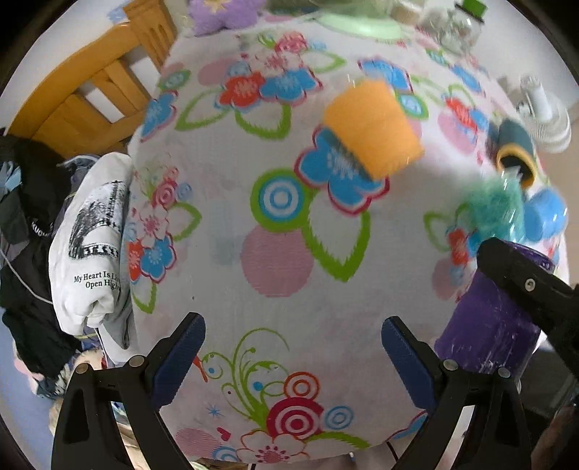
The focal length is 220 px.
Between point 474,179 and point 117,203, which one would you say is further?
point 117,203

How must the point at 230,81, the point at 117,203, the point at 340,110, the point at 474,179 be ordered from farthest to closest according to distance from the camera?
the point at 117,203
the point at 230,81
the point at 474,179
the point at 340,110

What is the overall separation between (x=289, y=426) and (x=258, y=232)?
6.92 inches

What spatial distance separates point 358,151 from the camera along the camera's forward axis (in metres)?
0.16

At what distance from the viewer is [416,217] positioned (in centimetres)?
18.1

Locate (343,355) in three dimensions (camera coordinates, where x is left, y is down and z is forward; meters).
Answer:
(-0.043, 0.085, 0.165)

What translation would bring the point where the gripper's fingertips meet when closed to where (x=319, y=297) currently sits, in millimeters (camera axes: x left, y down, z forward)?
(-22, 1, 42)

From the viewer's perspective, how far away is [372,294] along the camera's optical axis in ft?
0.56

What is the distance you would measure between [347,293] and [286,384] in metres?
0.09

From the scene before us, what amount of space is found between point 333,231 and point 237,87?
205 millimetres

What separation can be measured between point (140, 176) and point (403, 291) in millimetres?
284

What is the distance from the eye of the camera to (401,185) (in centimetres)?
18.5

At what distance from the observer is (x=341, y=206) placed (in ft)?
0.60

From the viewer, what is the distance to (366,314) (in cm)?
17.0

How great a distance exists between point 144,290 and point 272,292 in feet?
0.40

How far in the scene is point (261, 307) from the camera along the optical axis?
17.2 centimetres

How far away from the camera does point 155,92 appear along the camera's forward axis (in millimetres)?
210

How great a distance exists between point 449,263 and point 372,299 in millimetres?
90

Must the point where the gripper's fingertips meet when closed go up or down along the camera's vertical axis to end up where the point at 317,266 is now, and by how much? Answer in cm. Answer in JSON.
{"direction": "up", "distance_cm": 2.3}

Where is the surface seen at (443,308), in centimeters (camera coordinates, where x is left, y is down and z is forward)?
(-14.2, 5.3, 16.8)

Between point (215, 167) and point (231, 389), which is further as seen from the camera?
point (215, 167)

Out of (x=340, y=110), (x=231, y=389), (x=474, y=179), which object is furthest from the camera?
(x=474, y=179)

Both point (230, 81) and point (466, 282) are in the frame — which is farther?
point (230, 81)

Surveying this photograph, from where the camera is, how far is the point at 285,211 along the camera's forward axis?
18.2 cm

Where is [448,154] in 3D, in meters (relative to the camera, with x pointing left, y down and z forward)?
(-0.180, -0.112, 0.190)

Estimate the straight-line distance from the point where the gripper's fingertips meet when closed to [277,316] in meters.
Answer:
0.04

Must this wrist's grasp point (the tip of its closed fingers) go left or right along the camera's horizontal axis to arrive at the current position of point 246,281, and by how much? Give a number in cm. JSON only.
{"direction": "left", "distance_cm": 3.6}
